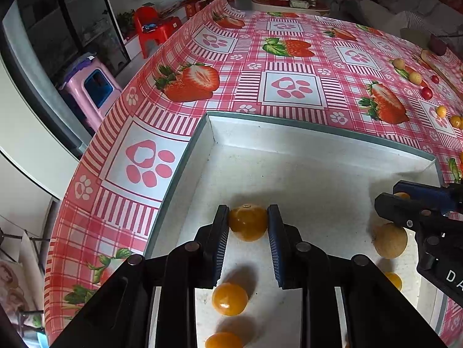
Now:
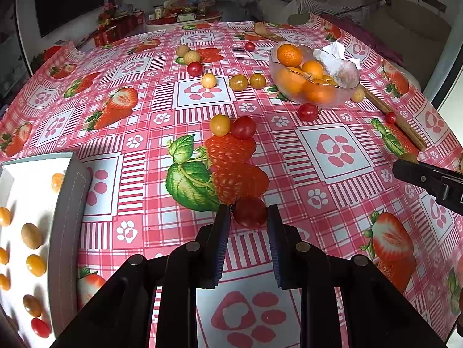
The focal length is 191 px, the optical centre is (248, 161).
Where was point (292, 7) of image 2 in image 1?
[400, 19]
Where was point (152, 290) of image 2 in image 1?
on the gripper
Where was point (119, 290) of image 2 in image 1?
on the gripper
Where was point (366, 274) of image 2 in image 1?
on the gripper
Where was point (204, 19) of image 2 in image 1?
[316, 10]
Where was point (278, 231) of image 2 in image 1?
on the gripper
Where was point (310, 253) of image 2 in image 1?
on the gripper
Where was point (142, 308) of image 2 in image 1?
on the gripper
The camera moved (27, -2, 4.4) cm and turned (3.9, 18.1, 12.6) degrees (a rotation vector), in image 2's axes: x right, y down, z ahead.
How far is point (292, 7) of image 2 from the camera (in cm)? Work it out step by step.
Match in image 1: (400, 19)
Lens distortion: too large to triangulate
Depth: about 111.4 cm
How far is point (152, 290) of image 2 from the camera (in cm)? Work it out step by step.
Match in image 1: it moves with the camera, so can't triangulate
Depth: about 5.6 cm
